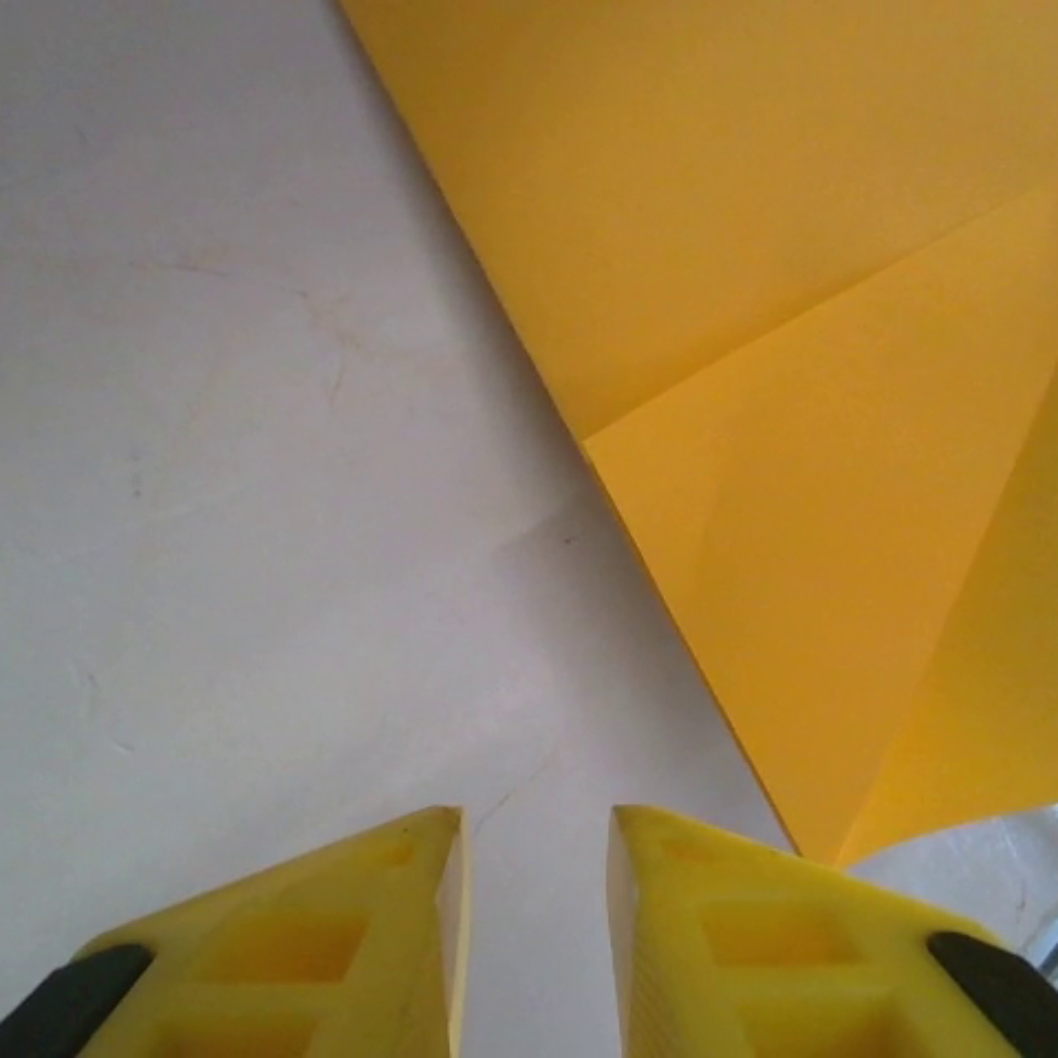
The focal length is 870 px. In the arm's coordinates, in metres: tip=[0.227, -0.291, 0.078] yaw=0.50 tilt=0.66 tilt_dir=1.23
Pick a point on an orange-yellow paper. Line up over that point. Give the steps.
Orange-yellow paper: at (810, 298)
Going straight down, the gripper lands at: (354, 725)
Error right in the image ≈ 0.062 m
Error up in the image ≈ 0.070 m
Image right, in the arm's axes = (cos(yaw), sin(yaw)) = (cos(0.50), sin(0.50)) = (0.878, 0.479)
Image up, in the arm's axes = (-sin(yaw), cos(yaw)) = (-0.479, 0.878)
Move = error right · image right + error up · image up = 0.062 · (0.878, 0.479) + 0.070 · (-0.479, 0.878) = (0.021, 0.091) m
Goal = tip + move = (0.227, -0.291) + (0.021, 0.091) = (0.248, -0.200) m
Length of the move = √(0.021² + 0.091²) = 0.093 m
Already lined up (within 0.02 m)? 0.093 ≥ 0.02, so no
